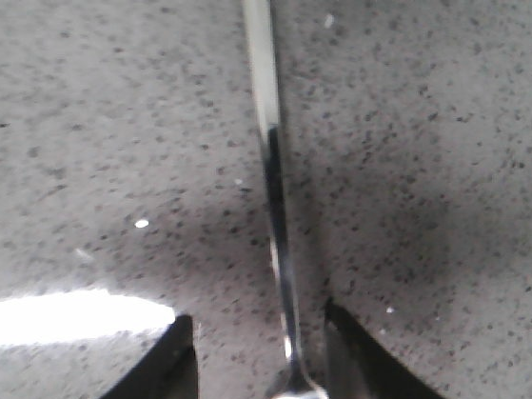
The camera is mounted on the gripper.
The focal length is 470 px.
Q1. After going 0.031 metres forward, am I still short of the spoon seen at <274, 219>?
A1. Yes.

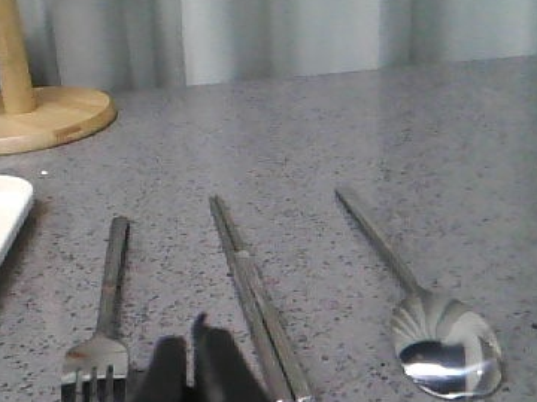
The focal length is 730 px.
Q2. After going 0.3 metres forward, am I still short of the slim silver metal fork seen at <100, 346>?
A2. No.

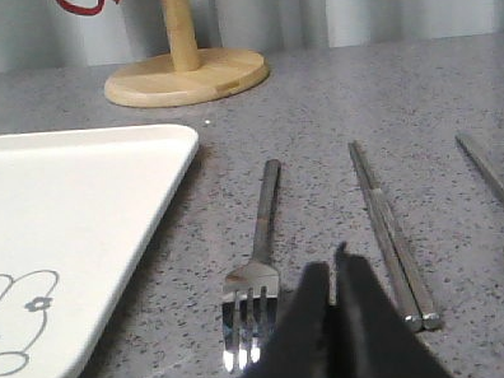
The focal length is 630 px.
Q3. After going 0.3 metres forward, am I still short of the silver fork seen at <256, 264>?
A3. No.

